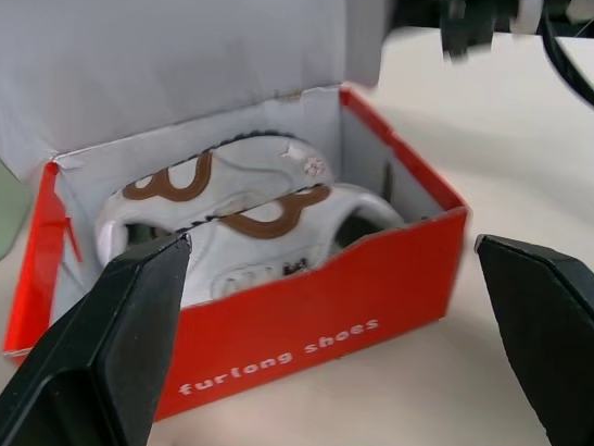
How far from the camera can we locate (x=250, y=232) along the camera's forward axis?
22.3cm

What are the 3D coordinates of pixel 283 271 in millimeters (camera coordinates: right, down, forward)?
(-7, 24, 214)

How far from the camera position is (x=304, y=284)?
178 millimetres

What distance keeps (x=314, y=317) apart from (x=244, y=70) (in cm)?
15.9

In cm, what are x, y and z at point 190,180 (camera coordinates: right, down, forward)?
(-6.4, -2.6, 25.8)

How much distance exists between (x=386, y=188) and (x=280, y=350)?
115 mm

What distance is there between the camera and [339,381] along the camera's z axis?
217 millimetres

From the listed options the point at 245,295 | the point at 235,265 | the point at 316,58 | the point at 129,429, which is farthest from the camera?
the point at 316,58

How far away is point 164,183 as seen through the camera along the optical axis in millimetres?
256

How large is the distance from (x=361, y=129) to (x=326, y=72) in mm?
45

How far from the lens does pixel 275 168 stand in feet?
0.864

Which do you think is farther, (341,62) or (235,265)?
(341,62)

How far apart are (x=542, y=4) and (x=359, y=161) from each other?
129mm

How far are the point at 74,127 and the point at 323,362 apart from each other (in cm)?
19.8

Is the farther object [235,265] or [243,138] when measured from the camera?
[243,138]

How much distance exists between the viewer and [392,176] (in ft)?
0.807

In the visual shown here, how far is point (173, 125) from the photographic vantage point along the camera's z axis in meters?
0.273

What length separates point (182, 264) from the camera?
97mm

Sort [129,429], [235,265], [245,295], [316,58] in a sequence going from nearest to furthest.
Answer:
[129,429]
[245,295]
[235,265]
[316,58]

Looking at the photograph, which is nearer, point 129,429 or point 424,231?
point 129,429

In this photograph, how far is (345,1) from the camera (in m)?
0.249

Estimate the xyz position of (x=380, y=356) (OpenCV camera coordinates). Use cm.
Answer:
(4.4, 7.1, 22.5)

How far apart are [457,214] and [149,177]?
0.178 m
